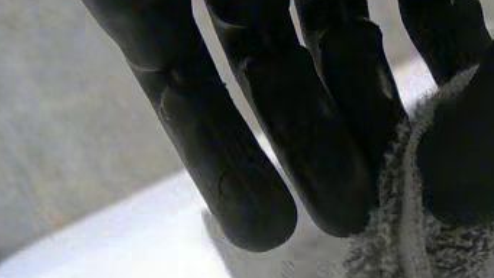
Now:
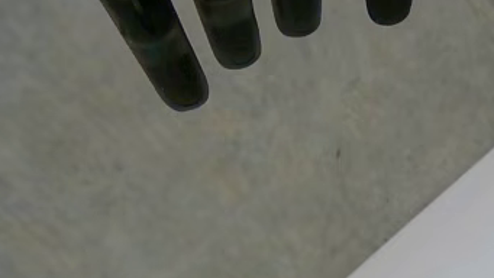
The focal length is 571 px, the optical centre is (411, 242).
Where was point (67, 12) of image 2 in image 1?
out of view
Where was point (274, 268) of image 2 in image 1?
[156, 127]
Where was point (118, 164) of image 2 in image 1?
out of view
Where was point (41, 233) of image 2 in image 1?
out of view
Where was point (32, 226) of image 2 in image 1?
out of view
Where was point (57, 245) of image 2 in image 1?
out of view
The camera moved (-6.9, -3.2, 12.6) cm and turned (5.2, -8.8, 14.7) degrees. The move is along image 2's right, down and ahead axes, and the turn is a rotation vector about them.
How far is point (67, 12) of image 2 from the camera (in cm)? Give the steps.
Match in image 1: out of view, so can't triangulate
Depth ≈ 47.5 cm
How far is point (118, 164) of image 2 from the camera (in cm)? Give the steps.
Match in image 1: out of view, so can't triangulate
Depth ≈ 50.8 cm
